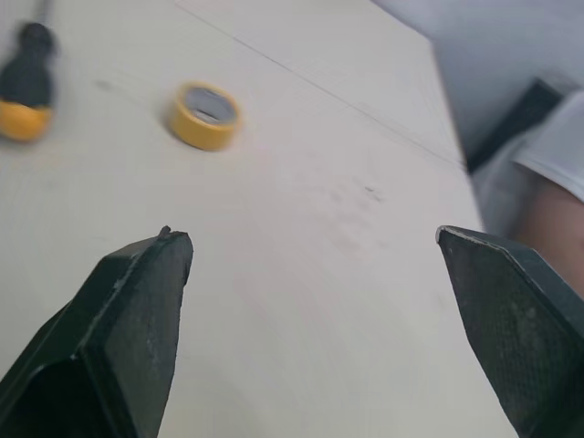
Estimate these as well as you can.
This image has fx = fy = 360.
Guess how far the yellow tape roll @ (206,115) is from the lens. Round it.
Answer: 0.22 m.
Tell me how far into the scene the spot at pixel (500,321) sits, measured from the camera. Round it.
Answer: 0.07 m.
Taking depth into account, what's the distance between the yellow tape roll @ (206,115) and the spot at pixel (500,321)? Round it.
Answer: 0.20 m.
